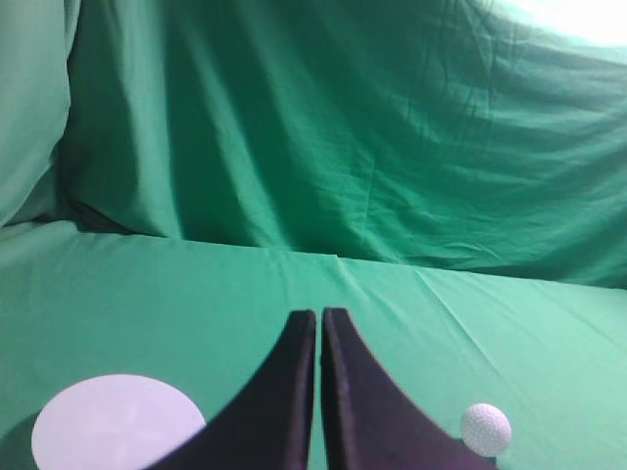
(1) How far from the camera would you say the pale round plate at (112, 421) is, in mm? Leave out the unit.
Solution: 353
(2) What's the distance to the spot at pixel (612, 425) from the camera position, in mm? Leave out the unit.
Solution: 477
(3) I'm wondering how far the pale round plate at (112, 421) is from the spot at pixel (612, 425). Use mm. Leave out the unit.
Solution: 461
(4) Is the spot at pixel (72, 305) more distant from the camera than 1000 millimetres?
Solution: nope
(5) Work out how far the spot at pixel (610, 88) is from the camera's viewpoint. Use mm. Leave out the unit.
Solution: 784
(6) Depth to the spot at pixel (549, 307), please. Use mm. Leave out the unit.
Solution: 735
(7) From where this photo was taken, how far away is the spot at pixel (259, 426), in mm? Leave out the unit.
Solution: 70
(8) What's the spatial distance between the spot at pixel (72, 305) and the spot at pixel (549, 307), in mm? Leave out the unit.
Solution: 650
